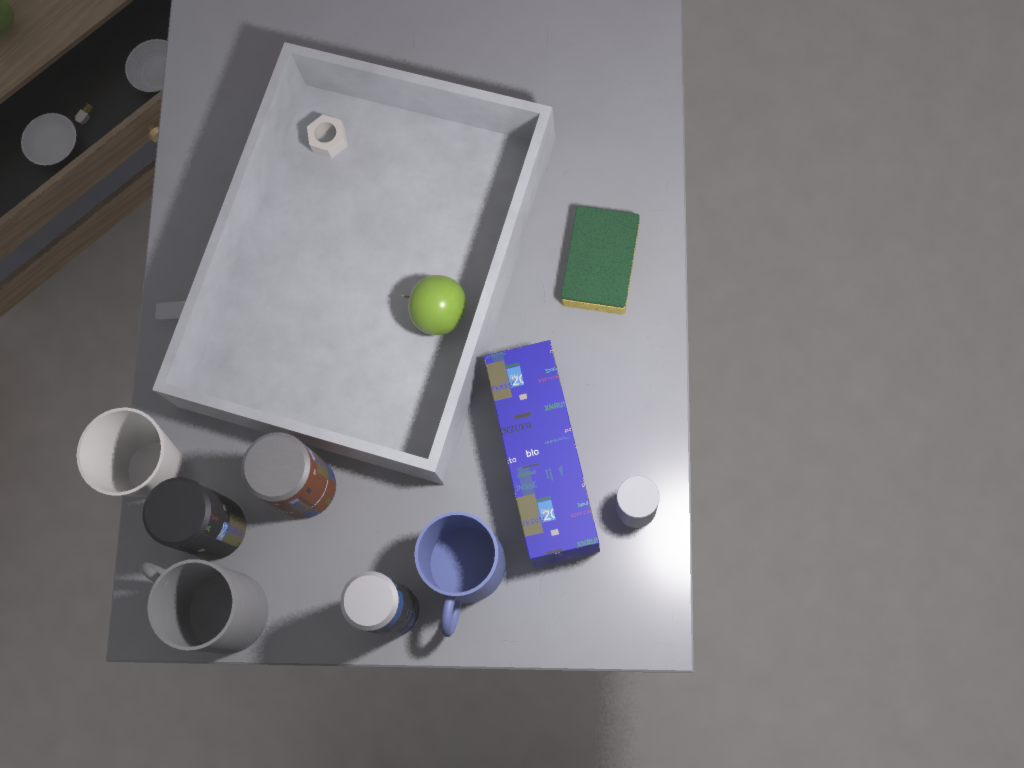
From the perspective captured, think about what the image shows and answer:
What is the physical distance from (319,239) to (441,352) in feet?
0.618

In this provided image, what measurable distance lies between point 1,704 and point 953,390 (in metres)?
1.796

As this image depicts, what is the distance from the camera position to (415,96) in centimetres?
131.3

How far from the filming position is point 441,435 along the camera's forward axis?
3.886 feet

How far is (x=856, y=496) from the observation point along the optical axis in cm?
215.0

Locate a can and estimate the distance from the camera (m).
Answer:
[193, 519], 1.134 m

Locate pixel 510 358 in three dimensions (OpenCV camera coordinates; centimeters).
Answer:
(-0.1, -2.5, 120.2)

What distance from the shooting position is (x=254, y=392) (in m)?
1.286

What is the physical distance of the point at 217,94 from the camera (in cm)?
138.0

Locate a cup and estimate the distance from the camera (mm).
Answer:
(126, 454), 1266 mm

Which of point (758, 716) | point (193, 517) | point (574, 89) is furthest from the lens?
point (758, 716)

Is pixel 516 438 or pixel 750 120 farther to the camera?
pixel 750 120

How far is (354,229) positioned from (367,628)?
45.5 cm

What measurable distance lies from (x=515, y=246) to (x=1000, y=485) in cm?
125.6

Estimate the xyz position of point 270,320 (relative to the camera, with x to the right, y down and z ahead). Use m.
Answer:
(-0.259, -0.068, 1.304)

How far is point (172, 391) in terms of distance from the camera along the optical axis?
1217 mm

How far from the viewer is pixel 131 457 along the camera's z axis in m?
1.276

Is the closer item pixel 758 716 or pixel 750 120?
pixel 758 716

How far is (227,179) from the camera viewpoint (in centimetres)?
135.3
